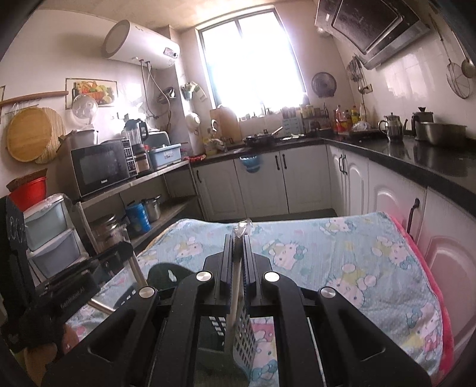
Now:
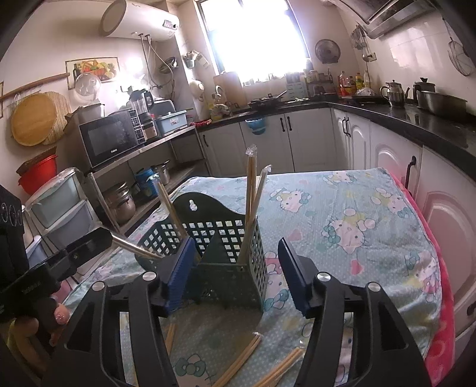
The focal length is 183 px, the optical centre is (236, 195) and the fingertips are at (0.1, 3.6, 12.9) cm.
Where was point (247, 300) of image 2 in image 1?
[233, 371]
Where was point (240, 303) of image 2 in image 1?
[225, 373]
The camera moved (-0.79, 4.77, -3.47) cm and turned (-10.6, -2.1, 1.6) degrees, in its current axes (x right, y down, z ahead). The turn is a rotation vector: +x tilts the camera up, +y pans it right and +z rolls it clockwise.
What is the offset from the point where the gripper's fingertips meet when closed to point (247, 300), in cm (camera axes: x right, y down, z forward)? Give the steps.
Same point in image 1: (233, 371)
Lens distortion: too large to triangulate
Depth ~ 21.7 cm
Right of the camera ~ 1.6 cm
Down from the camera ~ 14.0 cm
From the fingertips = (right, down, depth) - fingertips = (1.6, 14.0, 21.7) - (0.1, 3.6, 12.9) = (1.5, 10.4, 8.8) cm
Is that point where the fingertips would close? no
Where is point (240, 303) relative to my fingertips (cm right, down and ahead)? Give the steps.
Same point in image 1: (225, 373)
Lens distortion: too large to triangulate
Depth ~ 22.9 cm
Right of the camera ~ 0.7 cm
Down from the camera ~ 15.3 cm
From the fingertips = (right, down, depth) - fingertips = (0.7, 15.3, 22.9) - (0.1, 3.6, 12.9) = (0.6, 11.7, 10.0) cm
Is that point where the fingertips would close? no
